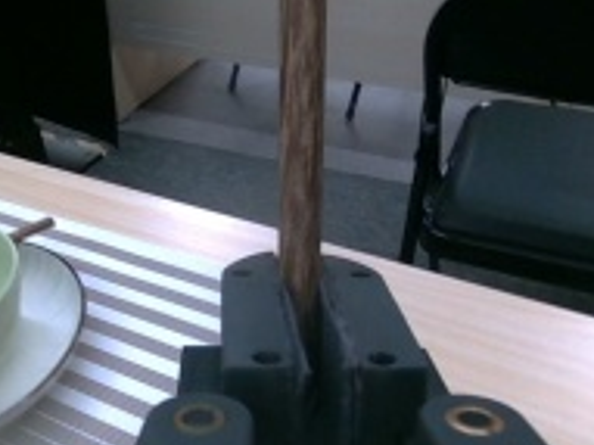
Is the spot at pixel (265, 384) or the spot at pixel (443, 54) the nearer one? spot at pixel (265, 384)
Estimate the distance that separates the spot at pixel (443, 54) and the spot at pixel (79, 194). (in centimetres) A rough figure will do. 45
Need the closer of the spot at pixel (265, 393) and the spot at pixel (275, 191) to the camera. spot at pixel (265, 393)
